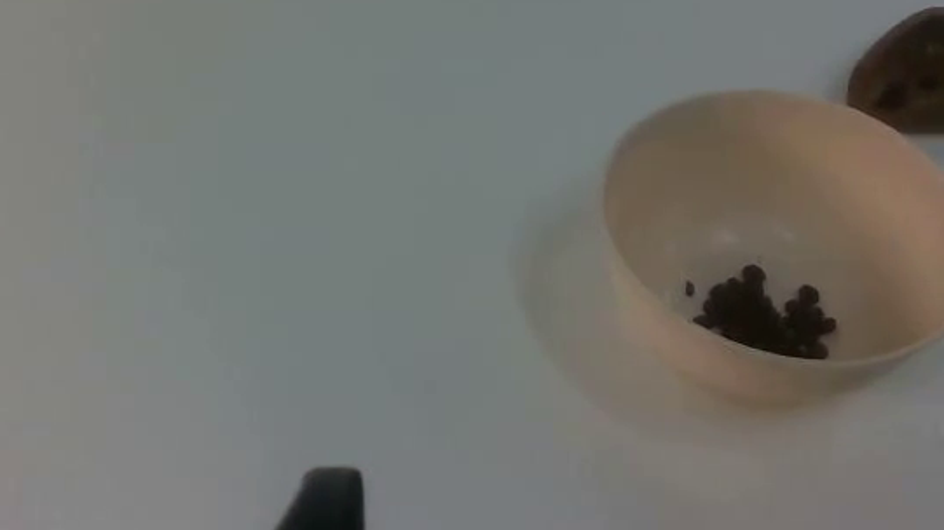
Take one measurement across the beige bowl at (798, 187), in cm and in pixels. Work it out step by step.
True size ~ 13.2 cm
Edges: (773, 93), (773, 400)
Size in pixels = 400 - 93 = 307 px
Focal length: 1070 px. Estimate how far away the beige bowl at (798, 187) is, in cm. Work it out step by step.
Distance from the camera = focal length * true size / size in pixels = 1070 * 13.2 / 307 = 46.0 cm
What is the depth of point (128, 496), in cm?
42.2
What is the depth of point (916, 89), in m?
0.53
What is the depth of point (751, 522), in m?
0.41
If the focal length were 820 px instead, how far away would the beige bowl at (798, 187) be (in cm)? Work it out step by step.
Distance from the camera = focal length * true size / size in pixels = 820 * 13.2 / 307 = 35.3 cm
